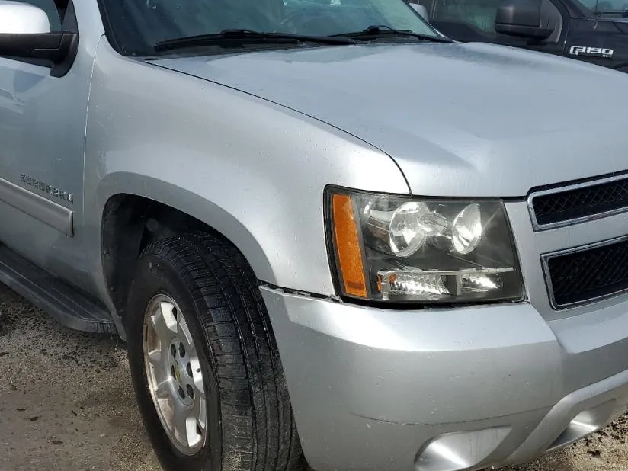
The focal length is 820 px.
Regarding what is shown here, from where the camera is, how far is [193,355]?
7.62 feet

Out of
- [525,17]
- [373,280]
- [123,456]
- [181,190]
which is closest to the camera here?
[373,280]

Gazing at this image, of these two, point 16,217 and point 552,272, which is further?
point 16,217

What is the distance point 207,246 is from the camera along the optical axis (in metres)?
2.24

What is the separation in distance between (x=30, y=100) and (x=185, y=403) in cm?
128

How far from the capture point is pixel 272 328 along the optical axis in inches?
79.5

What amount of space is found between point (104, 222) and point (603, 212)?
1.51 metres

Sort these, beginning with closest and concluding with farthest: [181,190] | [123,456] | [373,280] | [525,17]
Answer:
[373,280] < [181,190] < [123,456] < [525,17]

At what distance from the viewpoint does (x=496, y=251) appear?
6.21 ft

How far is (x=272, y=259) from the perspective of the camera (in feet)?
6.38

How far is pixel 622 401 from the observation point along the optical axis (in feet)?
7.16

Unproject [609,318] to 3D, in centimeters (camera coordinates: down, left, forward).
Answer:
(21, -73, 206)

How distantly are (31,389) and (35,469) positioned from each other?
0.60 metres

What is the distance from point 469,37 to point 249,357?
13.3 feet

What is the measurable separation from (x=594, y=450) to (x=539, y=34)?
2929 mm

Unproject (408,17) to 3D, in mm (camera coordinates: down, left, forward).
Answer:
(-957, -416, 3547)

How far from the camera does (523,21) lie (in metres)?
4.84

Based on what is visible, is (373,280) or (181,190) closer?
(373,280)

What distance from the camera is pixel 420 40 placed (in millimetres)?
3288

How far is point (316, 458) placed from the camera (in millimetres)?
2057

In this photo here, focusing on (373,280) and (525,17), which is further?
(525,17)

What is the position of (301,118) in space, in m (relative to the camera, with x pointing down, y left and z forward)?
(-0.29, 0.03, 1.99)

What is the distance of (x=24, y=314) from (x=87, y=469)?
1.48m
